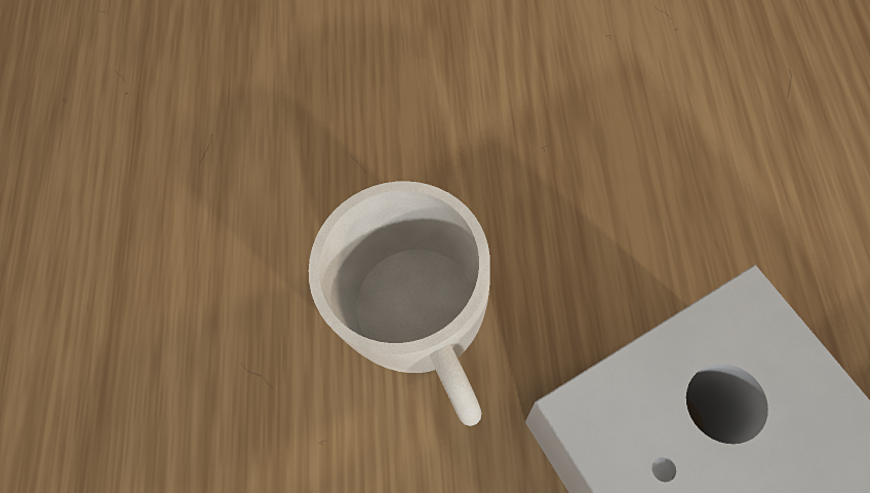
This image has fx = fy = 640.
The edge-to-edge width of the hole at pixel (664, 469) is 0.3 inches.
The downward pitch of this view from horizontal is 69°.
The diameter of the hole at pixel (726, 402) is 1.1 inches.
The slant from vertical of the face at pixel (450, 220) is 1°.
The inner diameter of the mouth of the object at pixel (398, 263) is 2.6 inches.
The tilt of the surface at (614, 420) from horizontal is 0°.
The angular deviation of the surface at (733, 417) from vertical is 0°.
